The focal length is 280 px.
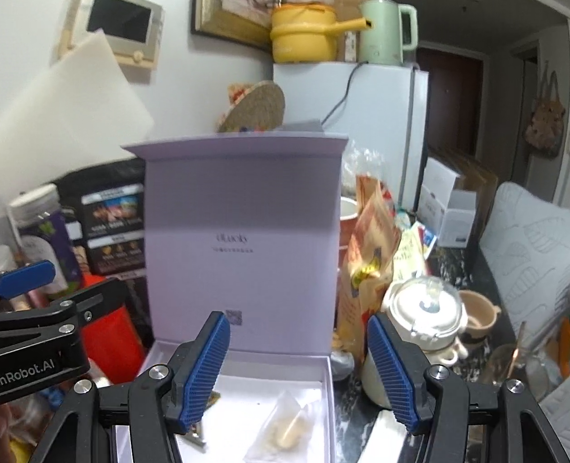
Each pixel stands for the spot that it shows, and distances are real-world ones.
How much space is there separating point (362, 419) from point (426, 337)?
14.4 cm

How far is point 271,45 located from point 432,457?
3.605 feet

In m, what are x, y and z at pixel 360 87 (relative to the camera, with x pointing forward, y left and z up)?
(0.758, -0.229, 0.448)

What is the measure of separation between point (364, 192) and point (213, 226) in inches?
7.62

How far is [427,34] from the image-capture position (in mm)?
2291

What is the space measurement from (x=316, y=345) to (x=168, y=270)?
0.189 metres

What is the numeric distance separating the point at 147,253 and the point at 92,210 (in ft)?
0.298

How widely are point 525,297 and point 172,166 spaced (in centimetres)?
63.8

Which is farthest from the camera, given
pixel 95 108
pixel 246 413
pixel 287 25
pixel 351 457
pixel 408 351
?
pixel 287 25

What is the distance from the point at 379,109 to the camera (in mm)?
768

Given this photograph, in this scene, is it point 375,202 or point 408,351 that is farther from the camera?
point 375,202

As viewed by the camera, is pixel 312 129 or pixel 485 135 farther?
pixel 485 135

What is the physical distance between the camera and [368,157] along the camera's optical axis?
0.598 meters

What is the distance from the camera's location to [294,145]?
0.252m

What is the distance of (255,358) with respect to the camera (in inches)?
11.97

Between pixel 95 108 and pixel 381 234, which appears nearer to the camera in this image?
pixel 381 234

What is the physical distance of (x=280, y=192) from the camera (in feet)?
0.924

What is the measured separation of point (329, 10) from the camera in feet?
2.193

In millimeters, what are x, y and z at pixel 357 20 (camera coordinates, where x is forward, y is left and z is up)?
(589, -191, 592)

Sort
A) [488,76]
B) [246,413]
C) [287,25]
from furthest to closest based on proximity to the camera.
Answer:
[488,76] > [287,25] > [246,413]

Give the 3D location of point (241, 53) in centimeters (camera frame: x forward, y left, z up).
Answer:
(76.5, 14.7, 57.8)

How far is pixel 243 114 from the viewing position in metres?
0.491

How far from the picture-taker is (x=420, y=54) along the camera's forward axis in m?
2.666
